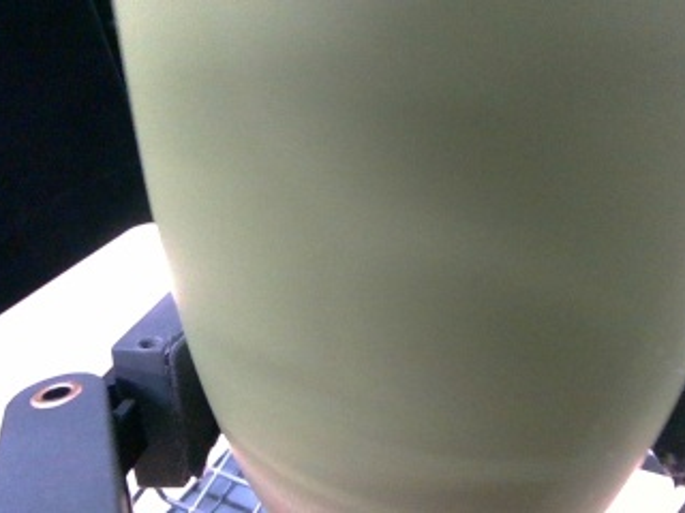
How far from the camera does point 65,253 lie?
1094mm

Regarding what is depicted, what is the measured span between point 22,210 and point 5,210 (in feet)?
0.10

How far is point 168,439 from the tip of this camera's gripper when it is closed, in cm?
6.2

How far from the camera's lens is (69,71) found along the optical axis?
3.286 ft

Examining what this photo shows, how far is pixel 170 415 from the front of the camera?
74 mm

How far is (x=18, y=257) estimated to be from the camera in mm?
1012

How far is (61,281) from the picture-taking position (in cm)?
44.3

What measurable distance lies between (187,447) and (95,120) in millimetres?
1175

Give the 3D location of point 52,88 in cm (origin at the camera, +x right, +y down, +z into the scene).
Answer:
(-58.4, -34.1, 98.3)

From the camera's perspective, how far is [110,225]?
117.2 centimetres

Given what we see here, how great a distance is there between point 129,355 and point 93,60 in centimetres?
116.8

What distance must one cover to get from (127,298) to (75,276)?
72 mm

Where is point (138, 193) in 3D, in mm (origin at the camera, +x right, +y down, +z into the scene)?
(-514, -160, 1218)

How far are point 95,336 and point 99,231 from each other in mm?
874

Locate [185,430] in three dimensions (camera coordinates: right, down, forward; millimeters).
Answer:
(-25, 28, 76)

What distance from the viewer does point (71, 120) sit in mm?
1032

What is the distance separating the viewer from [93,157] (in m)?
1.09

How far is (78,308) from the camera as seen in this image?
1.342 feet
